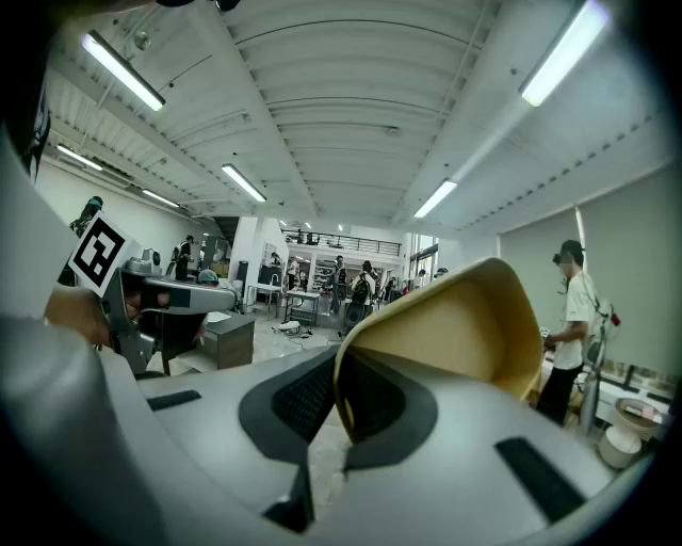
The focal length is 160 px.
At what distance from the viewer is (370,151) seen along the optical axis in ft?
5.684

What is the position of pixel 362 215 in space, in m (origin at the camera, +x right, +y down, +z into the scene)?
(0.437, -1.311, 3.675)

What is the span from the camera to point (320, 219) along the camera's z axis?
148.40 inches

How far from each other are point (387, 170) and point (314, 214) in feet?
6.952

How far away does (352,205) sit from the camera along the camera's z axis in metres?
3.317

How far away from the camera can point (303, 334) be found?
9.813 feet

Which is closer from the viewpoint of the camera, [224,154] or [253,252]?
[224,154]

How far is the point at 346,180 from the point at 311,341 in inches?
111.56

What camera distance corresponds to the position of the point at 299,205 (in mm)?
3587

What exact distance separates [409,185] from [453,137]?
3.752 ft

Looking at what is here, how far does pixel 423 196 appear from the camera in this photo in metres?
2.483

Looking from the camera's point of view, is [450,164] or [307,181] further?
[307,181]

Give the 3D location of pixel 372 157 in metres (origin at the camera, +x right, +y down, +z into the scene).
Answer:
(0.364, -1.481, 1.819)

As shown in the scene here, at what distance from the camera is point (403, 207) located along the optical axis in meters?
2.788

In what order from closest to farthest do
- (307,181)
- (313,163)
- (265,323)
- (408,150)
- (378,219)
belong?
(408,150) < (313,163) < (307,181) < (265,323) < (378,219)

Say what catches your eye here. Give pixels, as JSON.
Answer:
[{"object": "tan container", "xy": [458, 331]}]

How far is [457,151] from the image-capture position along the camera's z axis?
4.473ft

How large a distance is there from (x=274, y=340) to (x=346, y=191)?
9.614 ft
